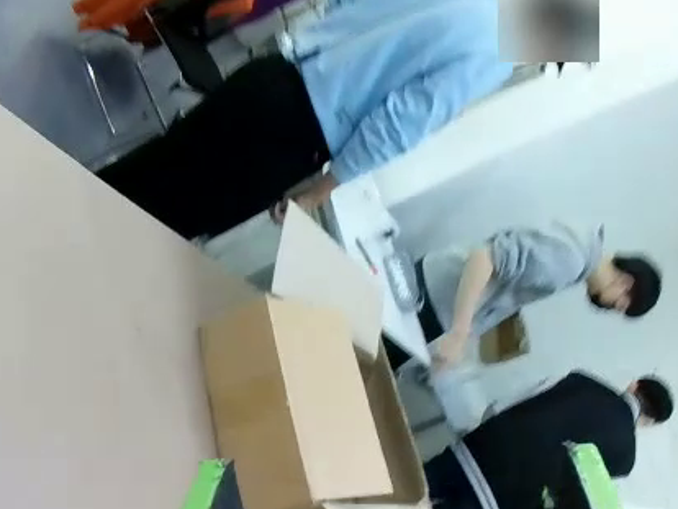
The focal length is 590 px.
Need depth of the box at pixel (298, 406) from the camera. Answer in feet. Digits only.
2.0

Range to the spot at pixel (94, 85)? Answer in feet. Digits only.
7.2

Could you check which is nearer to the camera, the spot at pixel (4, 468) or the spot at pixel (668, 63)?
spot at pixel (4, 468)

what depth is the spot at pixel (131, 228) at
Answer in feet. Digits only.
2.2

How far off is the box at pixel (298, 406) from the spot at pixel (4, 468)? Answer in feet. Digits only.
1.0

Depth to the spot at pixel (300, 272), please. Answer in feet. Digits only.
2.4

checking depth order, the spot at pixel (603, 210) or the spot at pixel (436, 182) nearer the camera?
spot at pixel (436, 182)

